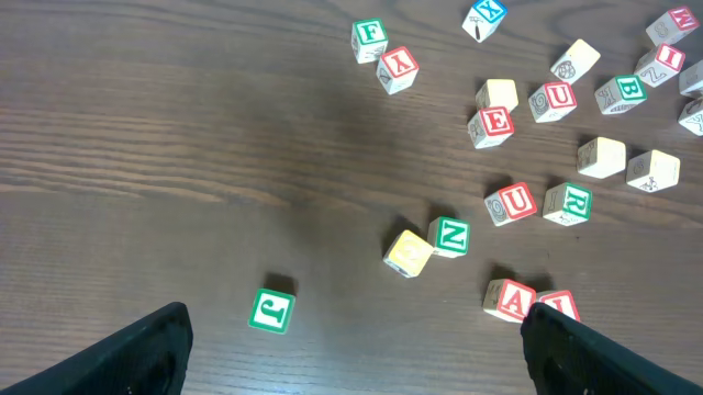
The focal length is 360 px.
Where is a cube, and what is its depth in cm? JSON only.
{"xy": [509, 298], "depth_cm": 30.4}
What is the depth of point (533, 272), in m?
0.34
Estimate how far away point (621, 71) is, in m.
0.42
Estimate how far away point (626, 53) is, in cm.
42.8
